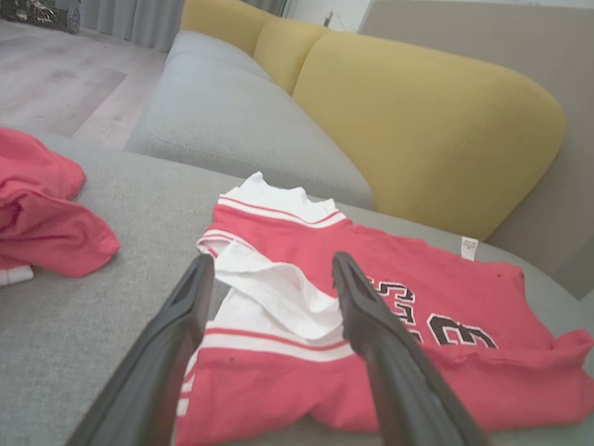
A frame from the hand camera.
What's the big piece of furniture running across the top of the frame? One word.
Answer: Sofa
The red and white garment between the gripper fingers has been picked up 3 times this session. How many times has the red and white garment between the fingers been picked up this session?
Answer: 3 times
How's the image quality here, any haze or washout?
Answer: The image looks a bit hazy and washed out, with low contrast.
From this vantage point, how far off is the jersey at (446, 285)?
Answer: The jersey at (446, 285) sits about 14.2 inches away.
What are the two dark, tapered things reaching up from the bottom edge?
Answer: Those are the gripper's fingers.
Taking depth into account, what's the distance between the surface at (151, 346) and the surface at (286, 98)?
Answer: ~49.8 inches
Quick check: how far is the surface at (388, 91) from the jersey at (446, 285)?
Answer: Just about 26.4 inches.
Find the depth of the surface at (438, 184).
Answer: Close to 27.5 inches.
